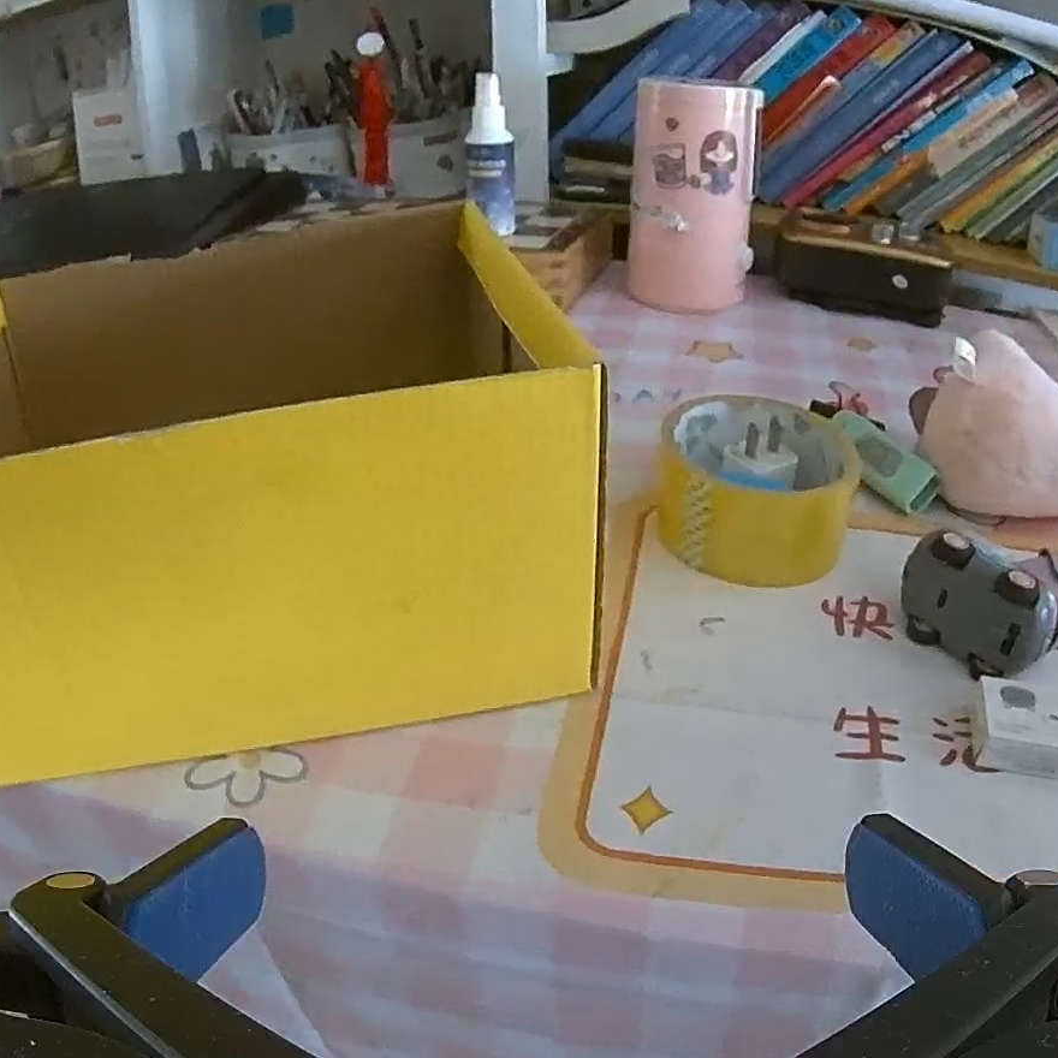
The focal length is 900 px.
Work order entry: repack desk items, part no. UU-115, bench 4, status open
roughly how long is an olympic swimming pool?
An Olympic swimming pool is 50 metres long.
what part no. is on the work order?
UU-115
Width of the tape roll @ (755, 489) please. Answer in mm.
78
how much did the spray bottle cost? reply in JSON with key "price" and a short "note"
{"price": null, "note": "can't tell the price from a photo"}
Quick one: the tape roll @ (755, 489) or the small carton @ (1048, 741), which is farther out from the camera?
tape roll
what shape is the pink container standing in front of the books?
It's an upright cylinder.
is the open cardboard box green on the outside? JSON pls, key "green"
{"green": false}
